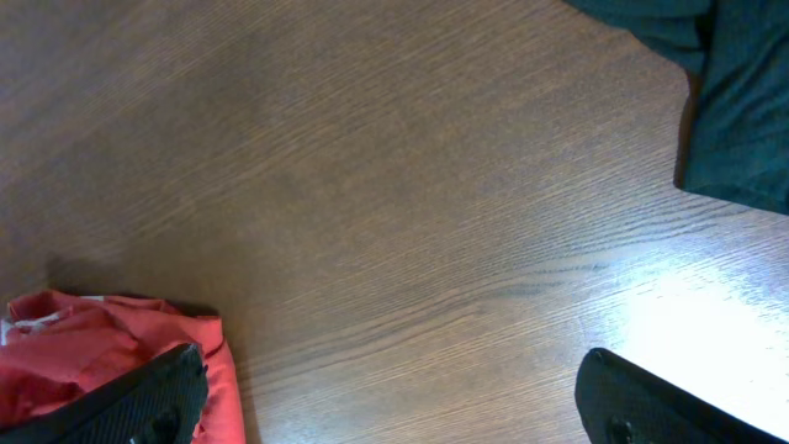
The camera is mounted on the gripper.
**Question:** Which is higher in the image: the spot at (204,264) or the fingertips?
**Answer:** the spot at (204,264)

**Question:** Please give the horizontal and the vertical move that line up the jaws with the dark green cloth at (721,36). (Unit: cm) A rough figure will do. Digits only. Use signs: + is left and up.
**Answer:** [-20, 7]

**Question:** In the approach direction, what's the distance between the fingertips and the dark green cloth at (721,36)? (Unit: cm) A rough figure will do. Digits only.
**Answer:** 20

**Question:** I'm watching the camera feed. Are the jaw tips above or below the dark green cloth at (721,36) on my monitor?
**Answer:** below

